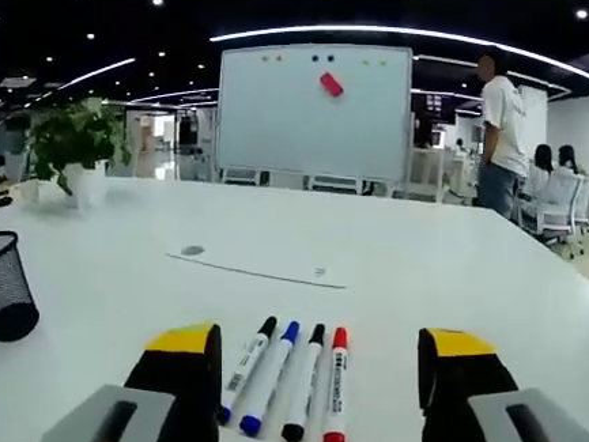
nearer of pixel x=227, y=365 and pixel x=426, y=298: pixel x=227, y=365
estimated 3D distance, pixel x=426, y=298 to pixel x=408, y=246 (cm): 18.7
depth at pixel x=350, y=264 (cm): 43.5
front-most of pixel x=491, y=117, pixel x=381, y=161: pixel x=381, y=161
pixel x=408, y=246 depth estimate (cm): 50.8
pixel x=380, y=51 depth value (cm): 103.5
